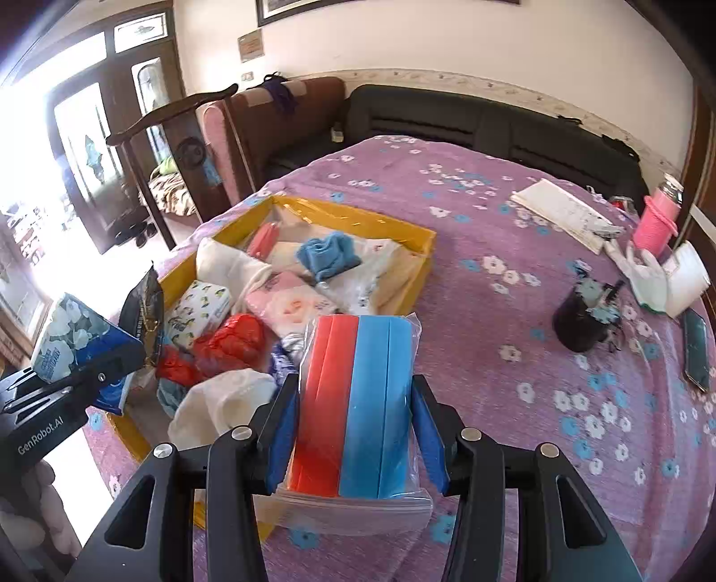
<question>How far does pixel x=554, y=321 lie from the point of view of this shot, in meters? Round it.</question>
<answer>0.23</answer>
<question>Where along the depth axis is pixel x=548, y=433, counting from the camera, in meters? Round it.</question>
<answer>0.17</answer>
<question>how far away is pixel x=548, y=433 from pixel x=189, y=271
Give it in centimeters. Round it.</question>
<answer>39</answer>
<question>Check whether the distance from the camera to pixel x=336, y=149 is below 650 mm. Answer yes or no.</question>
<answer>no</answer>
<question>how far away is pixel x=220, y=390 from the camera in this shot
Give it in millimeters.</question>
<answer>151</answer>
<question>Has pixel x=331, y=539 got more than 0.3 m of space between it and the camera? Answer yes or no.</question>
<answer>no</answer>
